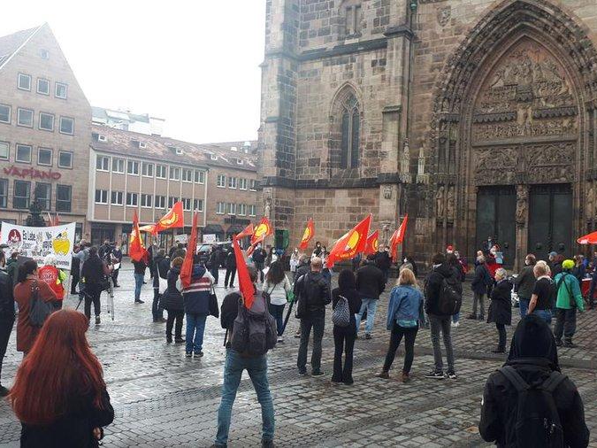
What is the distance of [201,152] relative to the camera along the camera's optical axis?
7011 centimetres

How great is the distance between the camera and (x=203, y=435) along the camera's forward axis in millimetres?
6983

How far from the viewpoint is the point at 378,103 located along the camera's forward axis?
3038cm

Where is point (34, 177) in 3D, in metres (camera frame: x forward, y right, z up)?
(52.88, -20.59, 3.62)

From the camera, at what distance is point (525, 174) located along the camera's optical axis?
27.8 meters

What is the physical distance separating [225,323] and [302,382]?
9.03ft

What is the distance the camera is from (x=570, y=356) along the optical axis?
12.2 m

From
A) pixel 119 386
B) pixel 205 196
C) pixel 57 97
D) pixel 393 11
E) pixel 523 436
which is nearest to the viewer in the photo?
pixel 523 436

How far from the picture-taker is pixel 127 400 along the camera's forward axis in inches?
329

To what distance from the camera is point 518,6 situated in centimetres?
2725

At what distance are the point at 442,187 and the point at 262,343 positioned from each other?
77.3 feet

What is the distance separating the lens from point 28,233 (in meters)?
13.6

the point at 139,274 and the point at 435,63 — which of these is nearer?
the point at 139,274

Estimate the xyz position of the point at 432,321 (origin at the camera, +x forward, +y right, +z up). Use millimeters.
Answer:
(10425, 2062, -1499)

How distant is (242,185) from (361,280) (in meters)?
59.6

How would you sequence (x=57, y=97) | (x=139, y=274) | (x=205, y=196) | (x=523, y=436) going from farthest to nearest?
(x=205, y=196)
(x=57, y=97)
(x=139, y=274)
(x=523, y=436)

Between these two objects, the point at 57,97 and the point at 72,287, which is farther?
the point at 57,97

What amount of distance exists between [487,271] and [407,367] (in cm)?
855

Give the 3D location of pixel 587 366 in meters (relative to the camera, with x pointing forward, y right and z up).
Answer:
(11.35, 4.83, -2.37)

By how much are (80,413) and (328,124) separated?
95.6 ft

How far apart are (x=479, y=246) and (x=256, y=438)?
23.5 m

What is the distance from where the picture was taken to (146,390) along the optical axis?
8.86 meters

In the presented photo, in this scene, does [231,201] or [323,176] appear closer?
[323,176]
